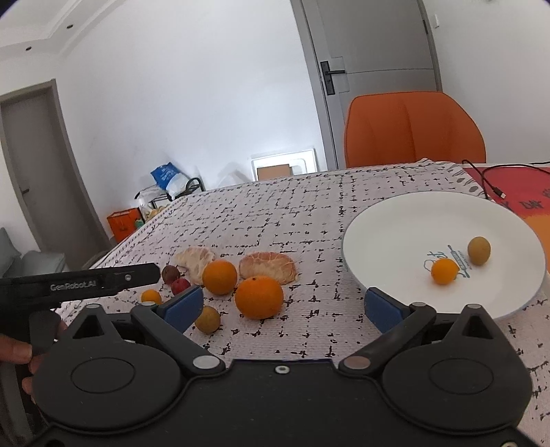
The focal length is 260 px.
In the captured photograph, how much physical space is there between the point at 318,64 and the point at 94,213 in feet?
8.417

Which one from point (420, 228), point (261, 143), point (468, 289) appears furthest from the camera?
point (261, 143)

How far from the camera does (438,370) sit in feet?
0.153

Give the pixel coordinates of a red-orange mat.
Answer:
(515,192)

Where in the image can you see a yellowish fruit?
(207, 319)

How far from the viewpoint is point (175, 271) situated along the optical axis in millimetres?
299

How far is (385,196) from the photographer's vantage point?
375mm

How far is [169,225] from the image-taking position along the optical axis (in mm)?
485

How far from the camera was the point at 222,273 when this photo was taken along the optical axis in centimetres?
25.4

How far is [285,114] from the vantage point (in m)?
1.623

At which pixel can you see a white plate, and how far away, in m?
[405, 220], 0.273 m

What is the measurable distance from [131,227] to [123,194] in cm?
36.1

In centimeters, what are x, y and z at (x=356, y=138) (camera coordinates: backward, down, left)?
(-67.4, -24.9, -20.8)

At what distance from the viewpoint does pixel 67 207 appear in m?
1.915

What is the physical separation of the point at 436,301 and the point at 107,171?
2.798m

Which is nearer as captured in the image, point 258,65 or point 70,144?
point 258,65

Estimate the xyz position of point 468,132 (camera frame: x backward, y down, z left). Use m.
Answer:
(-0.596, -0.291, -0.572)

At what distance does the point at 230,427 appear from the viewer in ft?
0.119

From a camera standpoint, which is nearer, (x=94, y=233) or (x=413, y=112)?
(x=413, y=112)

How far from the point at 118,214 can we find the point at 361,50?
2.540 meters
